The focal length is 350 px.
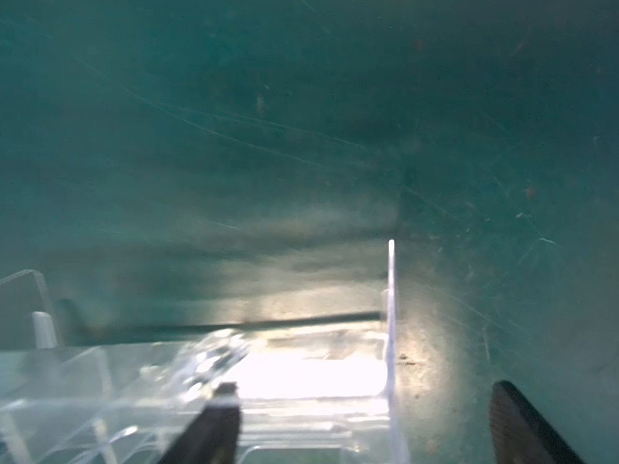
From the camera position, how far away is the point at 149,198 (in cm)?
18.7

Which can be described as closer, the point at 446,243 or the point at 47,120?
the point at 446,243

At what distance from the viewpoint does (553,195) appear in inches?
5.64

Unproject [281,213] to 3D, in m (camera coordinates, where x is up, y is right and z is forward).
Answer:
(0.009, -0.013, 0.174)

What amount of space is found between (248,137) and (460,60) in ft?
0.330

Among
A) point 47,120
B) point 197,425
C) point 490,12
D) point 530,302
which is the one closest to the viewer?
point 197,425

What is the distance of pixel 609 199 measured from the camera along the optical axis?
13.8 centimetres

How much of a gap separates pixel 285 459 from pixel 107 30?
230 millimetres

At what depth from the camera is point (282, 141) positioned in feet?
0.540

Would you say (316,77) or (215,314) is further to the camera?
(215,314)

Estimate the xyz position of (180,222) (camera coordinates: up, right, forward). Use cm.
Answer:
(0.5, -6.5, 18.7)

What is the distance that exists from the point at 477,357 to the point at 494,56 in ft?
0.438

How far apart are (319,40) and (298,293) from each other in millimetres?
113

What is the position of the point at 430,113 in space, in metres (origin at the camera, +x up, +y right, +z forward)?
(0.049, 0.054, 0.147)

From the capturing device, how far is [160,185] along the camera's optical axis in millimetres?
184

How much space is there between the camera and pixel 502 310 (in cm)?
16.1

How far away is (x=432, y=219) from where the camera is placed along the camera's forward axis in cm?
15.8

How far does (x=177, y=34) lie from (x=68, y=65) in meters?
0.059

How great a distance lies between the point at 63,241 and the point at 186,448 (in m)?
0.164

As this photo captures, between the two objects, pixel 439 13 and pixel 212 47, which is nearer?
pixel 439 13

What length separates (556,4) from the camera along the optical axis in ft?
0.412

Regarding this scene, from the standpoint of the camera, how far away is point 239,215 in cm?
17.9

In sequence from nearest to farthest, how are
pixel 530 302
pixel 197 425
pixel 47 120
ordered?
pixel 197 425 → pixel 530 302 → pixel 47 120
